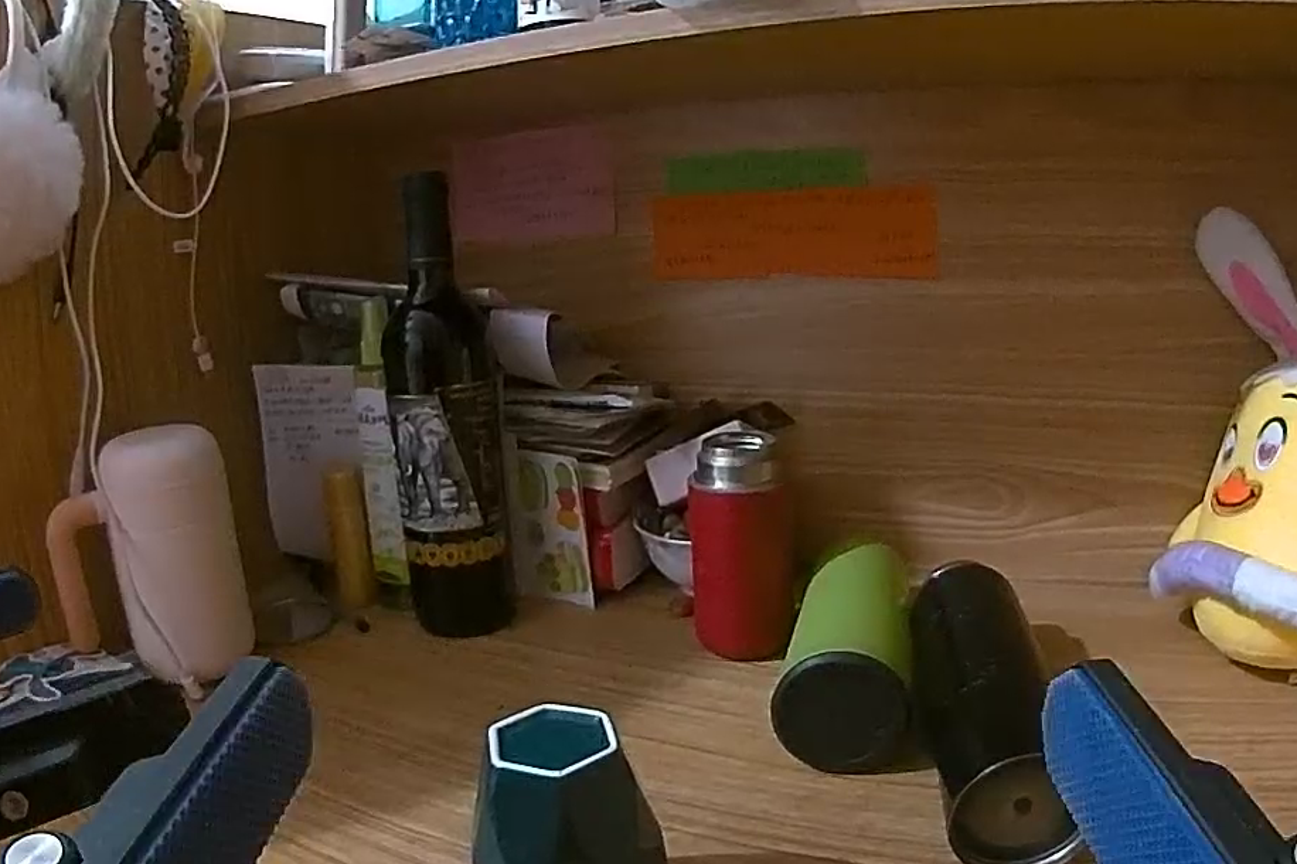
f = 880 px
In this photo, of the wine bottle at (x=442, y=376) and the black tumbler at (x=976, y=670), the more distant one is the wine bottle.
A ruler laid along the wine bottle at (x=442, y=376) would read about 29.6cm.
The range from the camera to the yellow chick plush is 36.6cm.
